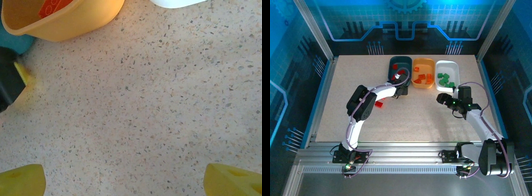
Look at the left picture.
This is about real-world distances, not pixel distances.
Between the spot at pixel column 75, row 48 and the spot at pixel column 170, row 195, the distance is 0.205 metres.
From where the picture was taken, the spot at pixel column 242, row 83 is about 0.167 metres away.
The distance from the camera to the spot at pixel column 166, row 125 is 0.195 metres.
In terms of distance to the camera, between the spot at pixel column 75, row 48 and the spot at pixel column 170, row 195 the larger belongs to the spot at pixel column 75, row 48.
